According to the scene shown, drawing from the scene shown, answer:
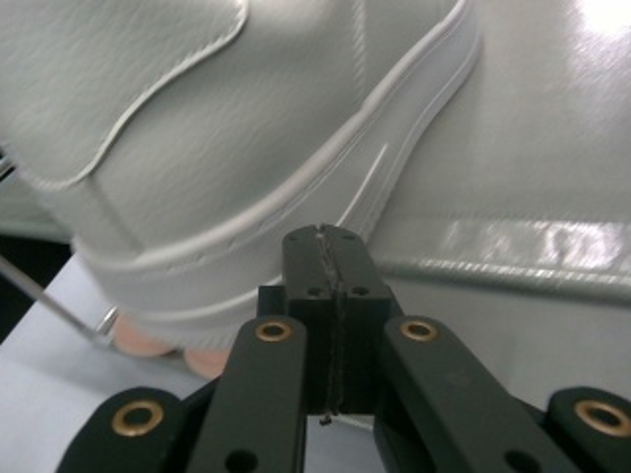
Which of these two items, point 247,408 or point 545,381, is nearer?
point 247,408

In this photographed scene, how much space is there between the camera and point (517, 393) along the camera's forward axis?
0.28 m

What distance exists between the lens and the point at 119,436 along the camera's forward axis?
0.166 ft

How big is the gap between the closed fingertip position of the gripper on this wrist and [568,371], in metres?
0.24

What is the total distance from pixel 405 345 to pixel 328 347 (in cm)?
1.8

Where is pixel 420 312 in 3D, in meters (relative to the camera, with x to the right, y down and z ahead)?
(0.079, 0.057, 0.332)

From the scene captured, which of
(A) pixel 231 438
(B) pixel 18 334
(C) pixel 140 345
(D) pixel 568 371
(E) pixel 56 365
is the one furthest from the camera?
(B) pixel 18 334

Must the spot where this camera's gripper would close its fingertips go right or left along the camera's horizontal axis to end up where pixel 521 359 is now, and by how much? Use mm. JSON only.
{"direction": "right", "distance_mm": 132}

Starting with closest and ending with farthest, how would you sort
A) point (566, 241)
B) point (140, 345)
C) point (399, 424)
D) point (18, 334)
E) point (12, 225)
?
point (399, 424) → point (566, 241) → point (12, 225) → point (140, 345) → point (18, 334)

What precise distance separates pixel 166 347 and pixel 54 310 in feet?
0.40

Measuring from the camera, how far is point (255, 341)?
0.223 feet

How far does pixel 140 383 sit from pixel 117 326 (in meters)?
0.06

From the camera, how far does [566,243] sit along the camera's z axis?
12.1cm

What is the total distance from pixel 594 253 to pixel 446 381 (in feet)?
0.26

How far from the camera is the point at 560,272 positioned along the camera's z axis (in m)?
0.11

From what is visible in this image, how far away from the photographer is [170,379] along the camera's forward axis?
36.9 centimetres

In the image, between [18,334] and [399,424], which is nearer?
[399,424]

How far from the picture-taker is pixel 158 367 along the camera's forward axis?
38.2 cm

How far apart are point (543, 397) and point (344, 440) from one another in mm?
126

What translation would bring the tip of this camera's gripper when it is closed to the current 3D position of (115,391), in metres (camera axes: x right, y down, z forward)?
(-0.184, 0.137, 0.268)

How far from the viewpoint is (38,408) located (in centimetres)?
39.8

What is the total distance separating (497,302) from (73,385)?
390mm

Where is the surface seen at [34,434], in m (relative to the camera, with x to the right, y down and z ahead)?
(-0.263, 0.186, 0.378)

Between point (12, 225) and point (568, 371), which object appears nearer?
point (12, 225)

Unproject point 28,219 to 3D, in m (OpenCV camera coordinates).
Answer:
(-0.169, -0.010, 0.238)

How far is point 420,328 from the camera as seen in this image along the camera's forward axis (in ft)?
0.24

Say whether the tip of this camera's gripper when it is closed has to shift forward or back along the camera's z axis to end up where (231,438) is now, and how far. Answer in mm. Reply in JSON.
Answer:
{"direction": "back", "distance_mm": 63}
